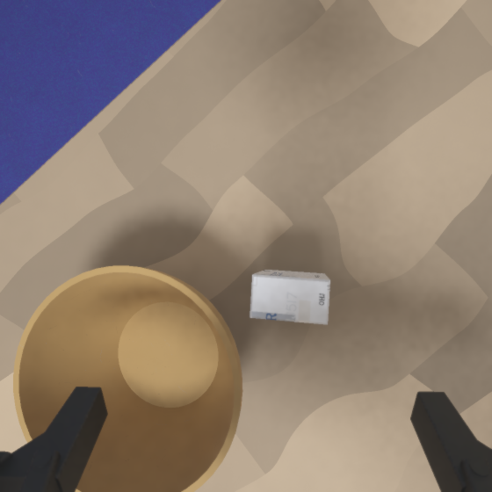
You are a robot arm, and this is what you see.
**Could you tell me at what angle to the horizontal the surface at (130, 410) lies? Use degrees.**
61

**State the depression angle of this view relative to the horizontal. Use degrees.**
81

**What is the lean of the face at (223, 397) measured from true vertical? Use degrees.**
24

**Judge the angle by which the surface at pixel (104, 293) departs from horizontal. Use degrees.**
70

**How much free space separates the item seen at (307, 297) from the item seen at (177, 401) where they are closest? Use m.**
0.011

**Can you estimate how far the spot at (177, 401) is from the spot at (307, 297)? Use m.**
0.107

